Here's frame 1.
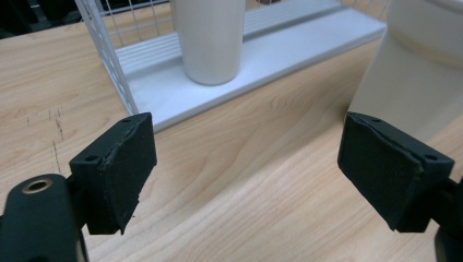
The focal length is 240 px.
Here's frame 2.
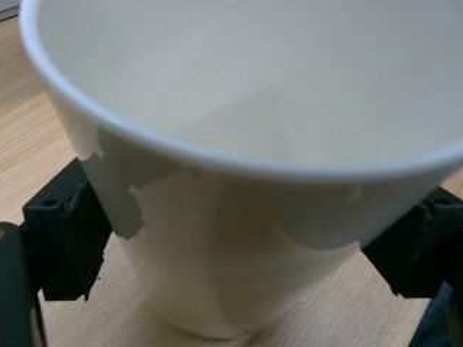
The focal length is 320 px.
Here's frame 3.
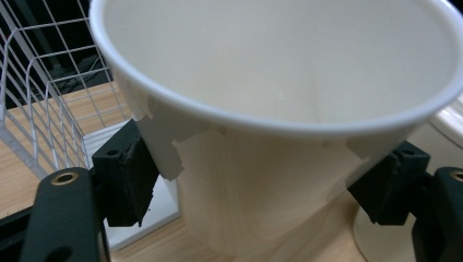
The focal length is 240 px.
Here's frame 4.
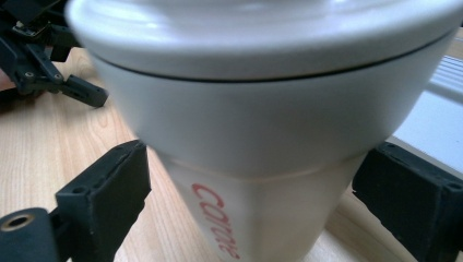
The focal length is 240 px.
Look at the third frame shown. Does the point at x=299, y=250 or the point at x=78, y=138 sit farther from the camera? the point at x=78, y=138
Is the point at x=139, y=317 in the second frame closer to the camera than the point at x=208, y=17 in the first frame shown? yes
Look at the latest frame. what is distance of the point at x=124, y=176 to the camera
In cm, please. roughly 6.7 cm
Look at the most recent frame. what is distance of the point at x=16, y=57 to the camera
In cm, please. roughly 21.3 cm
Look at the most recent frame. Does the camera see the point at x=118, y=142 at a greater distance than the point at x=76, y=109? no
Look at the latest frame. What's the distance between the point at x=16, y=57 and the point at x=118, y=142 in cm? roughly 11.9 cm
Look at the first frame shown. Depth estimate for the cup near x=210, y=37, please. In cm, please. roughly 21.9 cm
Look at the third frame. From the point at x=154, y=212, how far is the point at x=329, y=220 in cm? roughly 15.7 cm
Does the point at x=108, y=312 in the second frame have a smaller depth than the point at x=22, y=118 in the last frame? yes
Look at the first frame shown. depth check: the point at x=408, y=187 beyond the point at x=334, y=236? no
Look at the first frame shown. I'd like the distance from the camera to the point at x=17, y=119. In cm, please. roughly 24.8 cm
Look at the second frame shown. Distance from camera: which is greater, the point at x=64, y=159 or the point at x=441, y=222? the point at x=64, y=159
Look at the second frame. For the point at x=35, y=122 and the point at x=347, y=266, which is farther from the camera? the point at x=35, y=122
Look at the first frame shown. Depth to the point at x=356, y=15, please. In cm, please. roughly 39.2 cm
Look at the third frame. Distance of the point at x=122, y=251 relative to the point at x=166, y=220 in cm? roughly 4.1 cm
